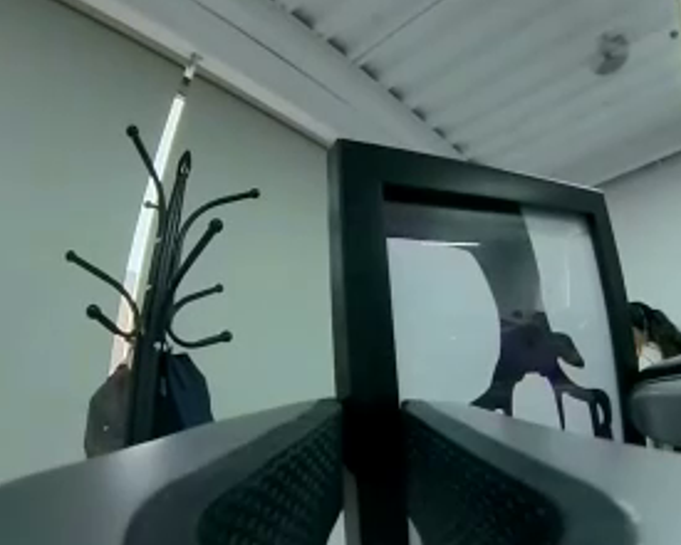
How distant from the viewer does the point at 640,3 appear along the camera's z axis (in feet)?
3.932

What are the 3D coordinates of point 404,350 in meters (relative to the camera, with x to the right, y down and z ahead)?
(0.021, 0.027, 0.125)

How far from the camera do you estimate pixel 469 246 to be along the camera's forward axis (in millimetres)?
137

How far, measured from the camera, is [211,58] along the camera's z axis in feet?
4.351

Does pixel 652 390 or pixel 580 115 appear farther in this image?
pixel 580 115

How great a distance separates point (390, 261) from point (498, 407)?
0.070m

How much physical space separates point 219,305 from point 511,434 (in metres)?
1.255

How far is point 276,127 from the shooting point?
164.0cm

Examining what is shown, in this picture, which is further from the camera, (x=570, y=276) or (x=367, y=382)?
(x=570, y=276)

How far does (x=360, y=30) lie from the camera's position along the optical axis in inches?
61.30

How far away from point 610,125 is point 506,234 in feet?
9.132

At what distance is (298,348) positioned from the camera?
4.668 ft

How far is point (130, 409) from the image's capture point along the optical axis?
573mm

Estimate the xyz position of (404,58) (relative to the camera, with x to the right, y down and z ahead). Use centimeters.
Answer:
(31.9, -109.9, 170.1)

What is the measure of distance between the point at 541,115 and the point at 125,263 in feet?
7.714

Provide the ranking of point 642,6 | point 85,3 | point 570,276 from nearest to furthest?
point 570,276, point 85,3, point 642,6

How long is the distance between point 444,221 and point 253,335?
4.073 ft

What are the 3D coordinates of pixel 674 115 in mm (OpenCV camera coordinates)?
(2336, -1047, 1872)

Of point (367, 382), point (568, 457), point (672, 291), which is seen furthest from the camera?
point (672, 291)

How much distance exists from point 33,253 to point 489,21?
2.001 metres

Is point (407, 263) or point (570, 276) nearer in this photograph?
point (407, 263)

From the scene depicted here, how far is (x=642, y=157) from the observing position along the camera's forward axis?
6.903ft

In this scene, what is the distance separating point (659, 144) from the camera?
2010mm
